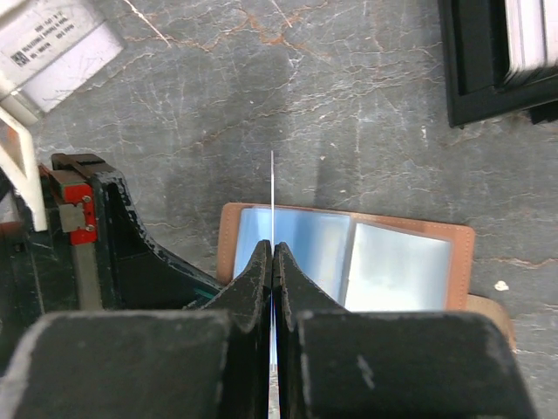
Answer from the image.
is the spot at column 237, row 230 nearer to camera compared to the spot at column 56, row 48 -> no
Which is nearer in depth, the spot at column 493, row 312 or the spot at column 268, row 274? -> The spot at column 268, row 274 is closer.
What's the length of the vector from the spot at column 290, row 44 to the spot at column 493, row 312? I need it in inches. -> 8.5in
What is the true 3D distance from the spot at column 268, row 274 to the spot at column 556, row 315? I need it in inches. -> ~7.9in
